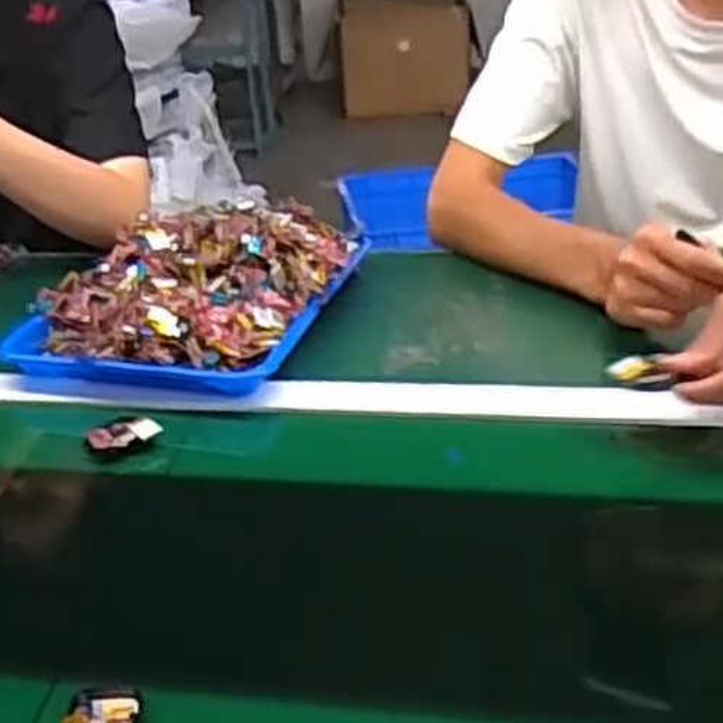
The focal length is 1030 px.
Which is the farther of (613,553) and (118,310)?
(613,553)

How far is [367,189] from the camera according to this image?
7.992ft

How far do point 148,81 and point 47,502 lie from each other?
28.36 inches

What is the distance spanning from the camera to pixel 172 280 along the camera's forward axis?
0.86 metres

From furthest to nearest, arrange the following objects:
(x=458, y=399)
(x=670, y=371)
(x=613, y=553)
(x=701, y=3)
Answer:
(x=613, y=553) → (x=701, y=3) → (x=458, y=399) → (x=670, y=371)

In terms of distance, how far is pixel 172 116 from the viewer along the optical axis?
1.71m

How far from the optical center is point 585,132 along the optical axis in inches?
42.43

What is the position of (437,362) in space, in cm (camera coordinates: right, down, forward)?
(6.0, 0.3, 83.9)

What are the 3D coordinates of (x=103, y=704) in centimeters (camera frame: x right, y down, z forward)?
(-13.2, 17.6, 50.4)

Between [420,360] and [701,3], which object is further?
[701,3]

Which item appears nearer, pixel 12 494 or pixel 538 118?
pixel 538 118

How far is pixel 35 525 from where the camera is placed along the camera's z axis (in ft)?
4.23

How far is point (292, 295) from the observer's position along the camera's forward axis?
0.87 meters

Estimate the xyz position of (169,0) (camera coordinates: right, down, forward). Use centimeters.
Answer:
(-29.2, -53.7, 159.0)

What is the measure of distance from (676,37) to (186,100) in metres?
1.01

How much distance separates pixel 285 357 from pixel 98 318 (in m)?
0.16

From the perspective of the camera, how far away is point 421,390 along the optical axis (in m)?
0.81

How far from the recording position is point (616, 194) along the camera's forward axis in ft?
3.59

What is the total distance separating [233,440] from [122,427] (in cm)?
8.4

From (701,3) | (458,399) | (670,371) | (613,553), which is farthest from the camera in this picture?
(613,553)

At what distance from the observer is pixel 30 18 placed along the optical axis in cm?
109.3

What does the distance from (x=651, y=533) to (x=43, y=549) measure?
760 millimetres

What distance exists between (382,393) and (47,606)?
789mm
